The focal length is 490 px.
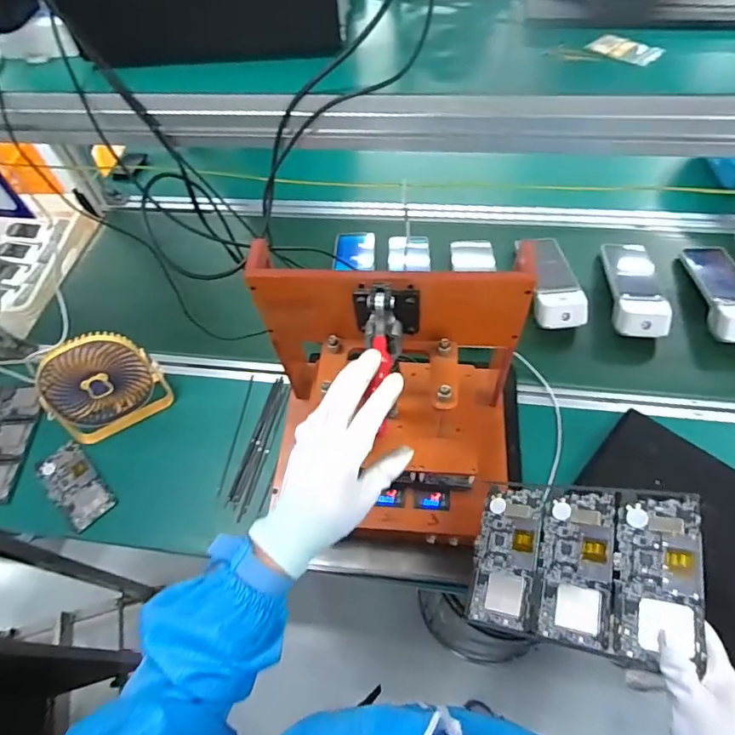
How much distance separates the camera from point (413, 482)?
66.4 cm

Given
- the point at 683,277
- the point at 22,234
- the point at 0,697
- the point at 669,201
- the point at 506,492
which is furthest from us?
the point at 22,234

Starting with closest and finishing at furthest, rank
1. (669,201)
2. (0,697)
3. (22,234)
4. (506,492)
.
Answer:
(506,492), (0,697), (669,201), (22,234)

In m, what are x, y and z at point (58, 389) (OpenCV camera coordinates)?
(-0.469, 0.033, 0.747)

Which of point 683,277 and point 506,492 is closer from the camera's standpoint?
point 506,492

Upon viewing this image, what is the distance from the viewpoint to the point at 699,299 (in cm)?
90.3

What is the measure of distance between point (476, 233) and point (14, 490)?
0.957 m

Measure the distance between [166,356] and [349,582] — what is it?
0.808 m

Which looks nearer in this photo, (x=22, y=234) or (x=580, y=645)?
(x=580, y=645)

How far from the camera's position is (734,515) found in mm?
647

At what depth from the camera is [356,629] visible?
1.344 m

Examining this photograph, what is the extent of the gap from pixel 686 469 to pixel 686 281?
1.399ft

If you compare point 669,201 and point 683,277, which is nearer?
point 683,277

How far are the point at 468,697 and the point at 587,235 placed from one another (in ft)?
3.821

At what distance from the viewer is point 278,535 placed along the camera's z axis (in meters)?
0.404

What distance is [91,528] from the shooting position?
2.428 feet

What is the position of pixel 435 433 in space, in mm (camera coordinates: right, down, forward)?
(87, 84, 626)

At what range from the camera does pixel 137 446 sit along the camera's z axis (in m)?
0.818

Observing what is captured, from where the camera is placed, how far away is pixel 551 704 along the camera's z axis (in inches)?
46.33

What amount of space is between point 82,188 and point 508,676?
1.549 m

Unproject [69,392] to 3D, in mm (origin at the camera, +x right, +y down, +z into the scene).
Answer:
(-457, 38, 756)

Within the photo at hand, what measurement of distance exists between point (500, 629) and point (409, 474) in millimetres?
207

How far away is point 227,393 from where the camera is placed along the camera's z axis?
33.35 inches
